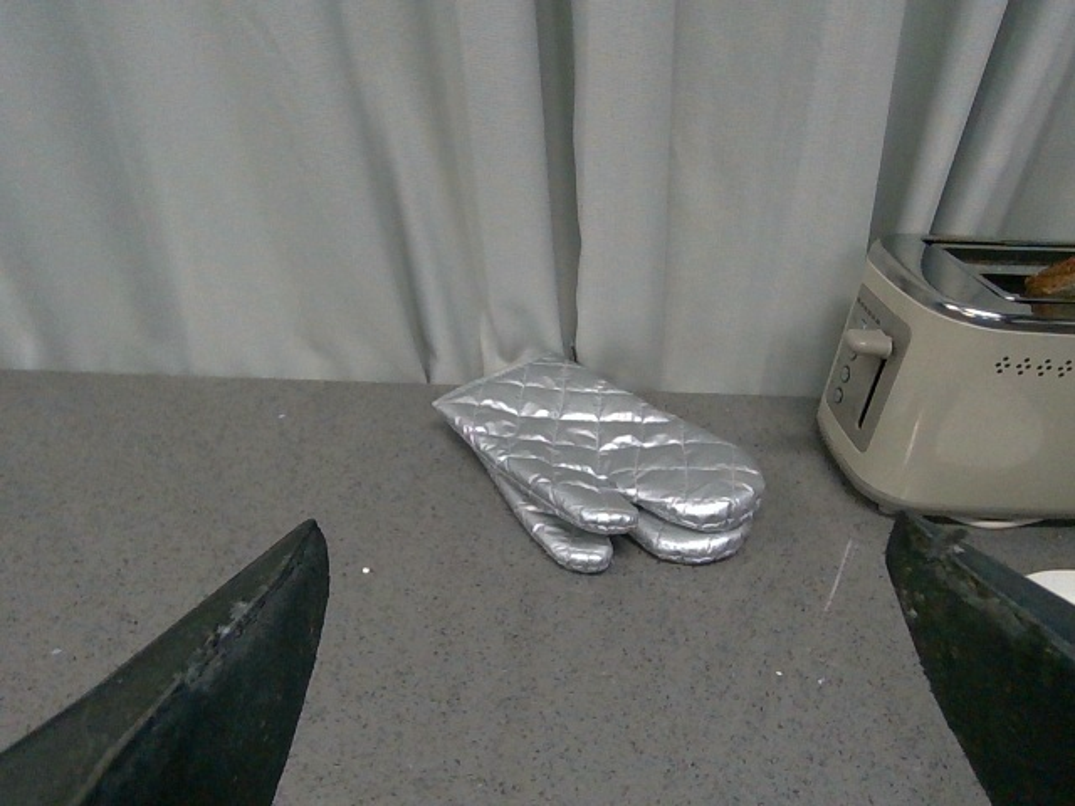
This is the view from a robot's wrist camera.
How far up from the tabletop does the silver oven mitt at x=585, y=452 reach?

2 inches

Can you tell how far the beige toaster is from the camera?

18 inches

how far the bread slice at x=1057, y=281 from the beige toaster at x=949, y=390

4 inches

